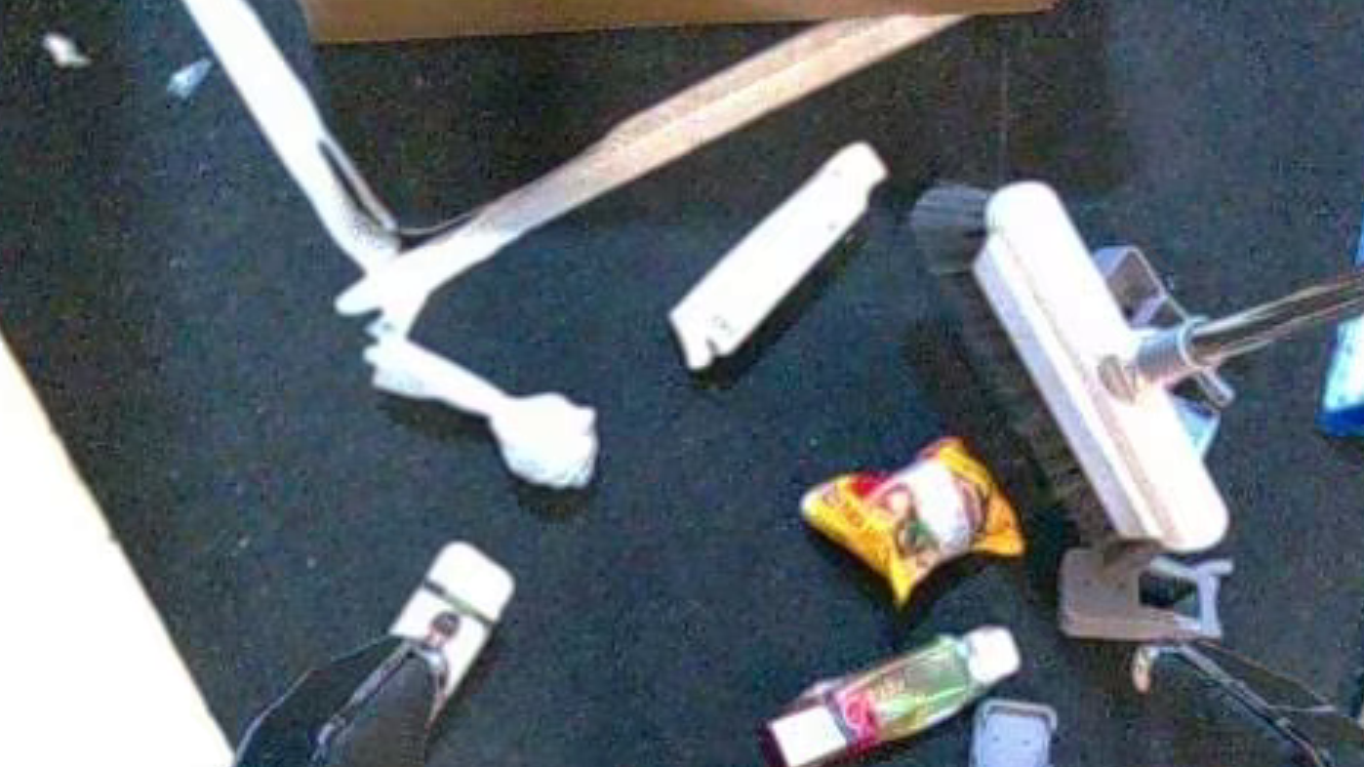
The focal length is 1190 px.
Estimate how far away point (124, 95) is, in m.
0.683
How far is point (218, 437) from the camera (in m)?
0.671
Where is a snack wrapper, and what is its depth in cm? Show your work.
Position in the image: (911, 507)
Edge pixels: (843, 552), (999, 486)
Size in the image = sqrt((999 - 843)^2 + (552 - 486)^2) = 169 px
Physical size: about 10.1 cm
Depth = focal length * physical size / size in the image = 1190 * 10.1 / 169 = 71.1 cm
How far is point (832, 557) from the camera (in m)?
0.711
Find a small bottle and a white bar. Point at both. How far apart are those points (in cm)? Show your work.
Small bottle: pixel (894, 695), depth: about 68.8 cm
White bar: pixel (774, 256), depth: about 69.5 cm
Gap in the image plane: about 26.6 cm
Depth gap = 69.5 - 68.8 = 0.7 cm
Total distance = sqrt(gap in the image plane^2 + depth gap^2) = sqrt(26.6^2 + 0.7^2) = 26.6 cm
